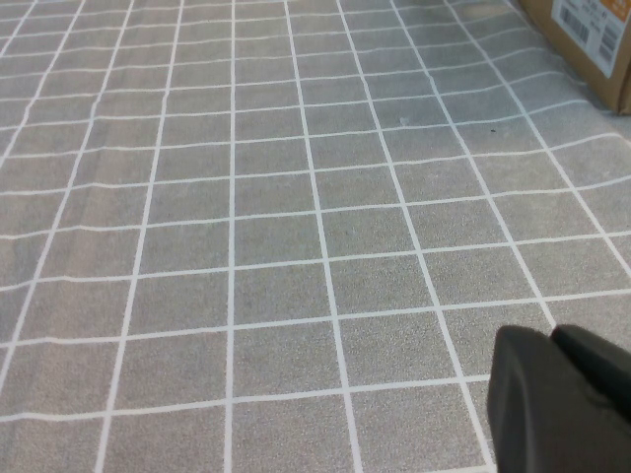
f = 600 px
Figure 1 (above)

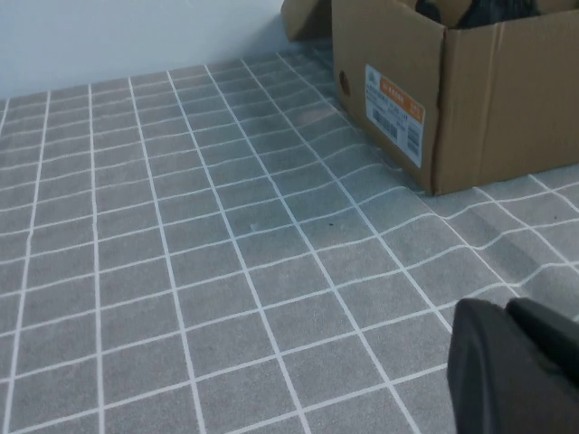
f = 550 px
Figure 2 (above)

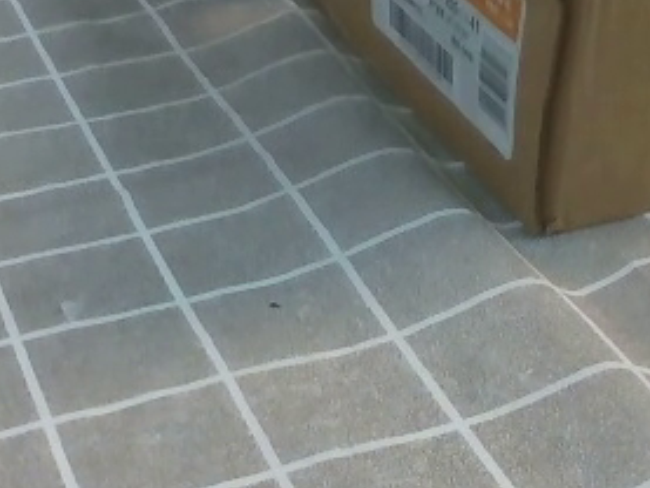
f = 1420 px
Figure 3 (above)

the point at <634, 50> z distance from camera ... 39.6cm
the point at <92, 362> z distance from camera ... 39.0cm
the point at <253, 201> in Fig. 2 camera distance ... 45.3cm
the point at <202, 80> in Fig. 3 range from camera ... 53.0cm
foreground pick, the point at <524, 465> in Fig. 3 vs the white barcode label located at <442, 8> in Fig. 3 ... the point at <524, 465> in Fig. 3
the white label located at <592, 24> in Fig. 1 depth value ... 41.4cm
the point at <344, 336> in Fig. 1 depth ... 27.9cm
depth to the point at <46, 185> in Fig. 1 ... 38.4cm
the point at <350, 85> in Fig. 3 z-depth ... 51.7cm
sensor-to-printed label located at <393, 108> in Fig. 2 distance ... 44.8cm
